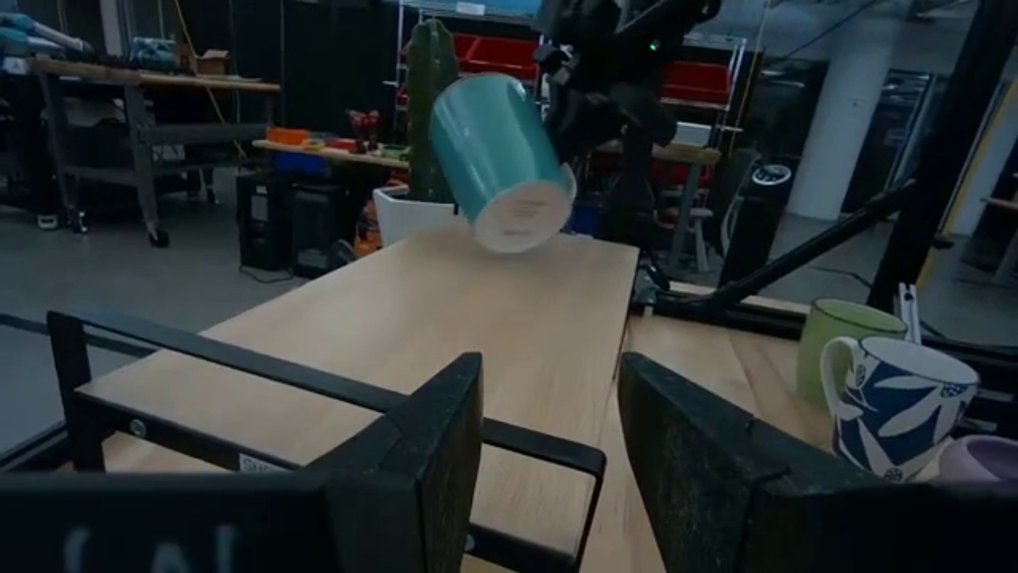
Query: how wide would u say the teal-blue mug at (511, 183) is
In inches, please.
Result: Roughly 3.3 inches.
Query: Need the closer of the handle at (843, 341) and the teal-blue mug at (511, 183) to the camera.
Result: The teal-blue mug.
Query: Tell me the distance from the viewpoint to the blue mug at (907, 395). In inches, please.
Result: Roughly 15.9 inches.
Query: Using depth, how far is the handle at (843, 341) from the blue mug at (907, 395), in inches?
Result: Roughly 3.2 inches.
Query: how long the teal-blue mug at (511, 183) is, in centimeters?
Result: Roughly 14.4 centimeters.
